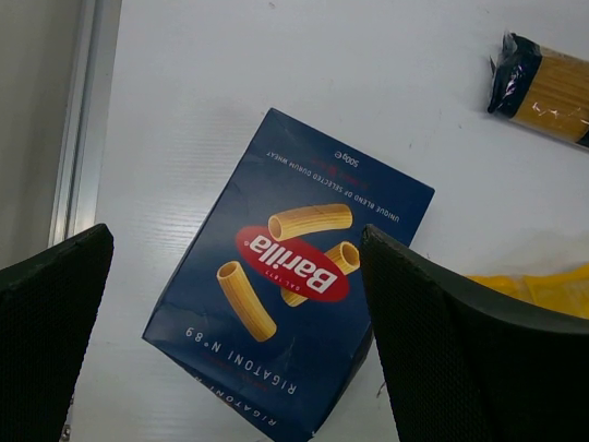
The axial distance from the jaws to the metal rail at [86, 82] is 26 centimeters.
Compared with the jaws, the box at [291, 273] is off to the right.
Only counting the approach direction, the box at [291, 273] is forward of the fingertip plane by 6 centimeters.
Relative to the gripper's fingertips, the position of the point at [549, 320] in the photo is lower.
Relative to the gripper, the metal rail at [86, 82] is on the left.
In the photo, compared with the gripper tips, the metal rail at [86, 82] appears higher.
